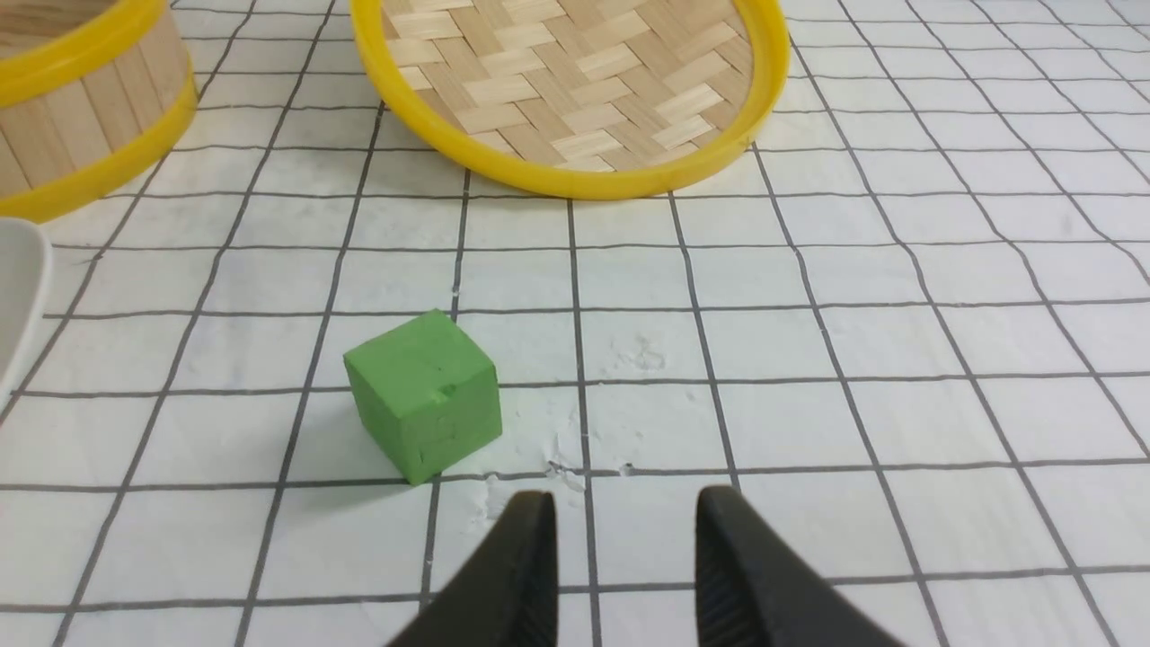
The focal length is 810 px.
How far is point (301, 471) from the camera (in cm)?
26.2
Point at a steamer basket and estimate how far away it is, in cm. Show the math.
Position in the image: (597, 100)
Edge pixels: (384, 99), (776, 99)
Span in pixels = 776 - 384 = 392 px
Real span: about 19.4 cm
Distance from the camera = focal length * real span / span in pixels = 810 * 19.4 / 392 = 40.1 cm
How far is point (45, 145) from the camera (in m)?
0.340
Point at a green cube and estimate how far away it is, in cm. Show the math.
Position in the image: (420, 371)
Edge pixels: (390, 332), (465, 455)
Span in pixels = sqrt((465 - 390)^2 + (455 - 332)^2) = 144 px
Real span: about 4.6 cm
Distance from the camera = focal length * real span / span in pixels = 810 * 4.6 / 144 = 25.9 cm
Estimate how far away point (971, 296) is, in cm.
33.5
